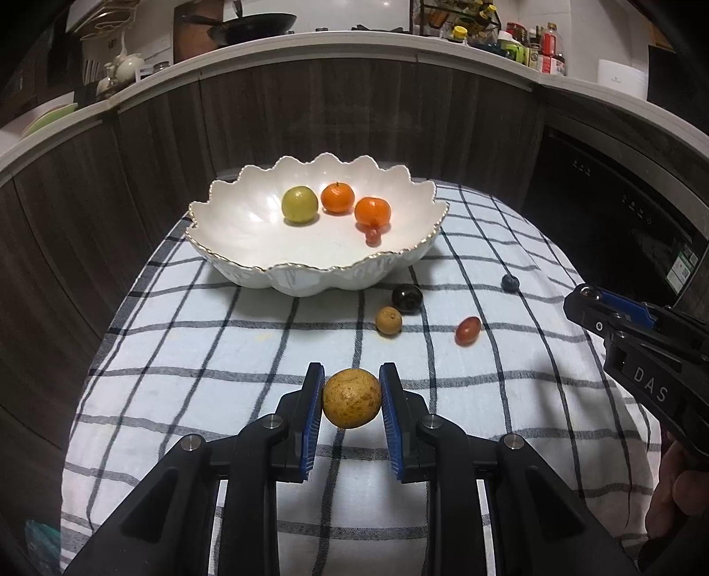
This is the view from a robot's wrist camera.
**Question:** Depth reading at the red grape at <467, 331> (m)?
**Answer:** 0.213 meters

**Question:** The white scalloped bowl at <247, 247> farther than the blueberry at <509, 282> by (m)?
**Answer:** 0.043 meters

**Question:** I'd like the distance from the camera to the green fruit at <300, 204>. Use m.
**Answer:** 0.317 meters

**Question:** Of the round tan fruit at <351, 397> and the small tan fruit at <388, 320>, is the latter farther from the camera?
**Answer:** yes

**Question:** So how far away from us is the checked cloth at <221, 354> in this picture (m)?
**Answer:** 0.208 meters

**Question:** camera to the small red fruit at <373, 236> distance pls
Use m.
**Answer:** 0.298 meters

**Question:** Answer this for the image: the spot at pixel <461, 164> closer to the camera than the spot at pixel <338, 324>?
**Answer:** no

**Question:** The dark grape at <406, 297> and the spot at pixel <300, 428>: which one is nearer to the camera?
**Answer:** the spot at pixel <300, 428>

